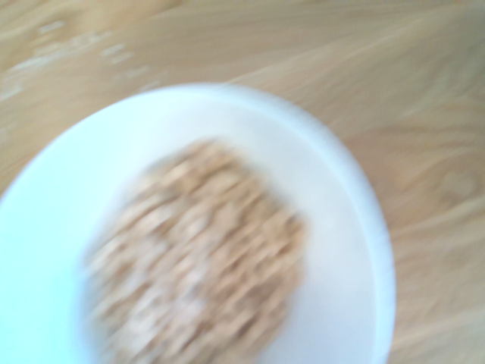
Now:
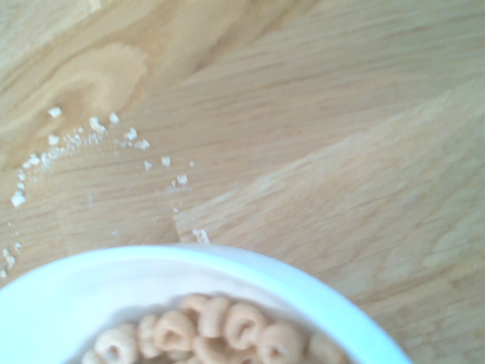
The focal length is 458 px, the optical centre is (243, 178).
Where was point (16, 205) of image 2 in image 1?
out of view
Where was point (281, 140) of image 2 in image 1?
[202, 72]
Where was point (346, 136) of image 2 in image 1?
[246, 72]
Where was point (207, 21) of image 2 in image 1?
out of view
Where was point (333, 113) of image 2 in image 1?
[239, 56]
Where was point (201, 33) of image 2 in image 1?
out of view
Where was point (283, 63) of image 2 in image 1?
[206, 19]
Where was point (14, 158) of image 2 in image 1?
out of view
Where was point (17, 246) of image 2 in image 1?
out of view
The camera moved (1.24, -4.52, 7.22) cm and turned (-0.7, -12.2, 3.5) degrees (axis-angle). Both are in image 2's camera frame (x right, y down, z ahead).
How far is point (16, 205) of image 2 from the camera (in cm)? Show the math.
In image 1: out of view, so can't triangulate
Estimated depth: about 20.3 cm
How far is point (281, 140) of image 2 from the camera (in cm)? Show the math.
In image 1: (202, 72)
Lens distortion: small
Without the rotation = (202, 72) rotated by (0.7, 12.2, -3.5) degrees = (293, 66)
Parallax in y = 66 - 140 = -74 px
Pixels from centre = 66 - 178 = -112 px
Depth = (focal length * move down - pixels from centre * move ahead) / parallax = (458 * (-4.52) - (-112) * 7.22) / (-74) = (-2070.16 - (-808.64)) / (-74) = -1261.52 / (-74) = 17.0 cm
